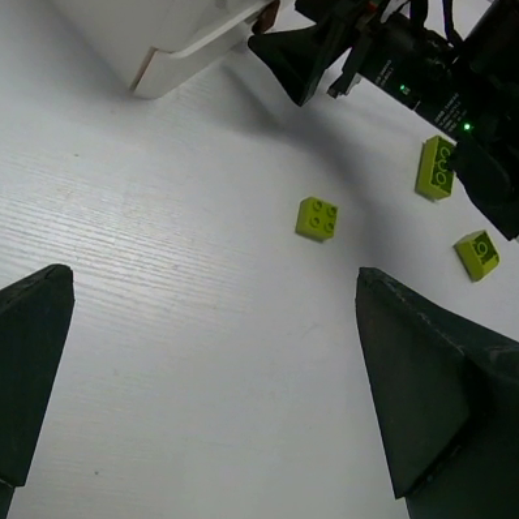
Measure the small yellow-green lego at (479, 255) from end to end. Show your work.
Physical size ≈ 4.8 cm
Edges: (468, 235), (488, 273)
Size in pixels = √((488 - 468)² + (273 - 235)²) = 43 px
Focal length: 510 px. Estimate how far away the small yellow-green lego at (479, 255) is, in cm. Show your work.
Depth = focal length × physical size / size in pixels = 510 × 4.8 / 43 = 56.9 cm
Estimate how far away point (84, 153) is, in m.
0.427
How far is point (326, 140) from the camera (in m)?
0.531
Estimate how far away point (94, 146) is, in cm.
43.1
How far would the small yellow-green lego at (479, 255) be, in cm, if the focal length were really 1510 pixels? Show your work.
Depth = focal length × physical size / size in pixels = 1510 × 4.8 / 43 = 168.6 cm
